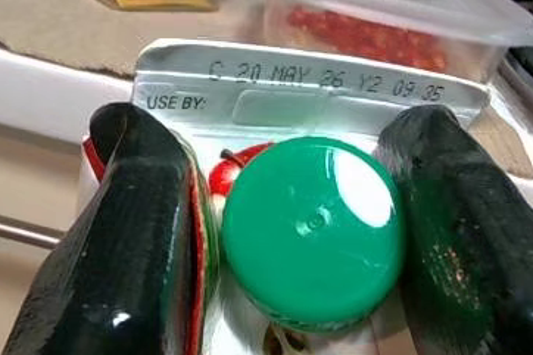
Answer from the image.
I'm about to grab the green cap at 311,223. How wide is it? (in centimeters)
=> 2.5 cm
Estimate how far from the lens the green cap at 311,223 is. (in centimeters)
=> 8.1 cm, roughly.
